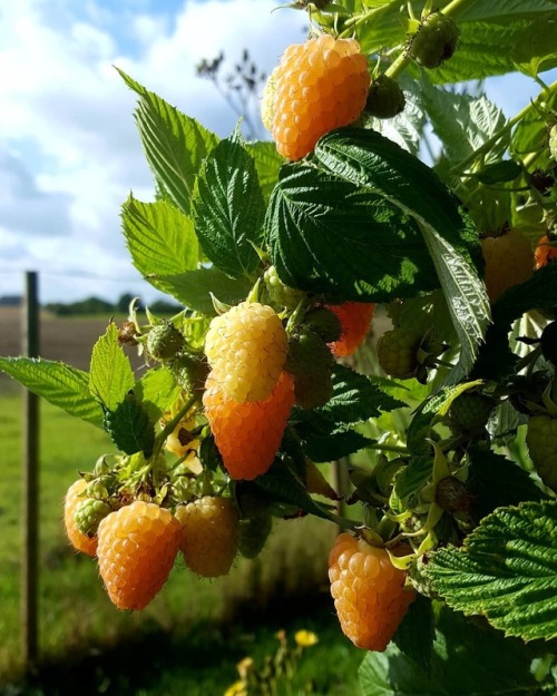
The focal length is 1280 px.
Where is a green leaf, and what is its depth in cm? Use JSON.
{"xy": [431, 219], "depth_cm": 25.3}
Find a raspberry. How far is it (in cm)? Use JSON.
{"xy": [316, 92], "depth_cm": 26.8}
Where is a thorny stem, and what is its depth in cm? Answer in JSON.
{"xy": [172, 425], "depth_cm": 30.5}
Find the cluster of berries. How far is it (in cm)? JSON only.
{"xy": [148, 539], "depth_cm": 29.9}
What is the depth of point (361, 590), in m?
0.288
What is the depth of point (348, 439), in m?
0.303
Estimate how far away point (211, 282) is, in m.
0.306
